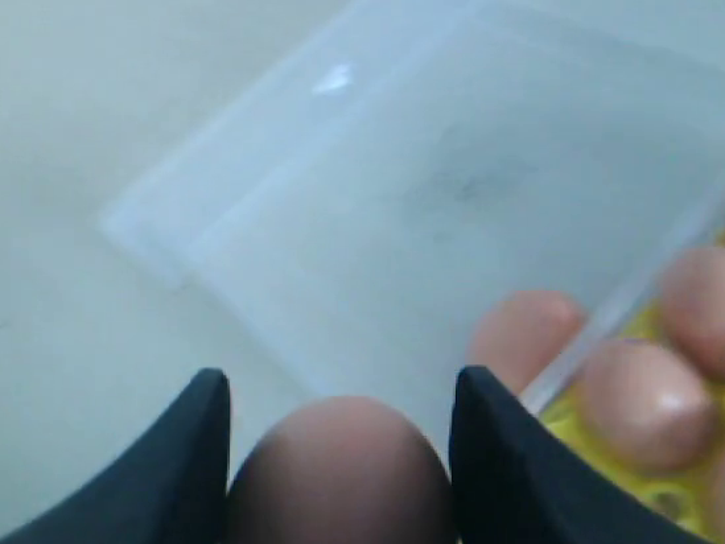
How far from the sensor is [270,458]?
0.086 m

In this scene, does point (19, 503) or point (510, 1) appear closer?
point (19, 503)

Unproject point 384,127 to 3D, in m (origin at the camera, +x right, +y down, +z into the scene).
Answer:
(0.015, -0.098, 0.438)

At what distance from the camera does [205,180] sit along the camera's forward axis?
0.415 meters

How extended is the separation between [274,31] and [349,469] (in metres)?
0.524

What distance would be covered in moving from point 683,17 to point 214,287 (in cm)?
34.1

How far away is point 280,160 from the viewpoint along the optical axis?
1.441 feet

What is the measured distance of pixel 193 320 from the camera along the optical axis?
0.395m

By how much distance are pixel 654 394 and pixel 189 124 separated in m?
0.399

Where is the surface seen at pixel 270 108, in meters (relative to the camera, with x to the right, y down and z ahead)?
(-0.059, -0.105, 0.412)

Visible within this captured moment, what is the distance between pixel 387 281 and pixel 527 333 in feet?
0.336

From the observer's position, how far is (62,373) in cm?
40.2

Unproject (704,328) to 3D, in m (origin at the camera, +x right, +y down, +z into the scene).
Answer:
(0.124, 0.020, 0.243)

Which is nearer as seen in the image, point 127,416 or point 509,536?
point 509,536

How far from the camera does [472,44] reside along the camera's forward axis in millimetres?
460

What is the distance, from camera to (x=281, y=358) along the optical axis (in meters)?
0.360

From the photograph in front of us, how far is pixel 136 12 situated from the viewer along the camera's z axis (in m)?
0.649

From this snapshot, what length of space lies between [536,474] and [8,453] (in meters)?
0.380

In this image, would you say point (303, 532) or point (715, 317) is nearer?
point (303, 532)

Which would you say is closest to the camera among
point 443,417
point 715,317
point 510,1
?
point 715,317

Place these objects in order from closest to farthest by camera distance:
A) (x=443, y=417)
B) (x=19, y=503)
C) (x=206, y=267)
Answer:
(x=443, y=417) < (x=19, y=503) < (x=206, y=267)

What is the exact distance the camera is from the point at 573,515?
0.243 feet

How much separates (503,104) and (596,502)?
370 mm
